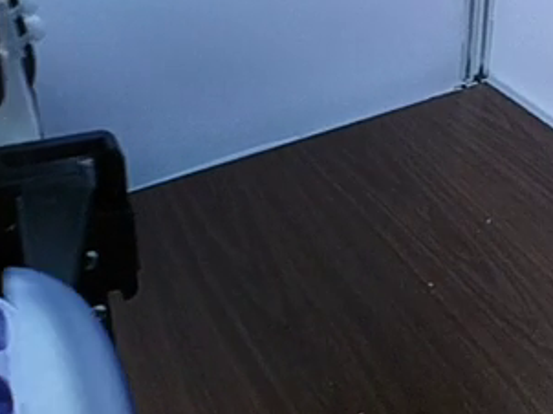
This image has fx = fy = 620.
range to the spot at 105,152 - 18.8cm
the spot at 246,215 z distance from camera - 65.7cm
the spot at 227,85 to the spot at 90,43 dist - 18.0cm
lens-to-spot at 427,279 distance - 56.8cm
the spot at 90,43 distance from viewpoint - 63.9cm
